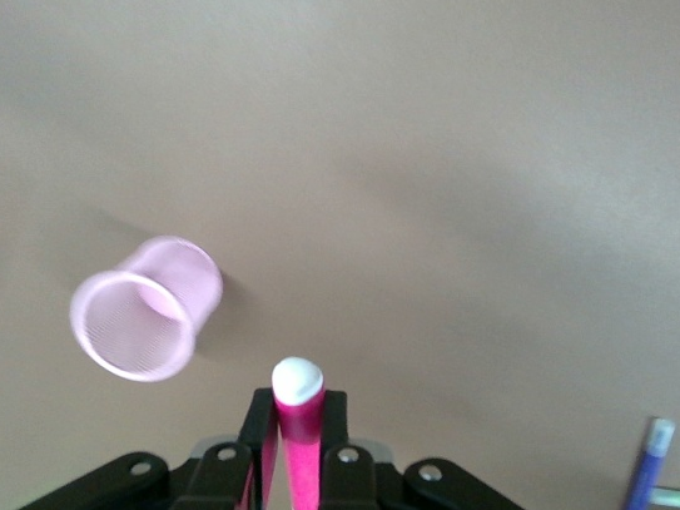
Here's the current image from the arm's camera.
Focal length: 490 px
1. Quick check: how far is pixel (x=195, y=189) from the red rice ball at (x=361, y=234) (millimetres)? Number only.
no red rice ball visible
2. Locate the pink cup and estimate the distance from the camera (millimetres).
(x=139, y=323), 426 millimeters
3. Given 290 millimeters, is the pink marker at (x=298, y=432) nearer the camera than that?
yes
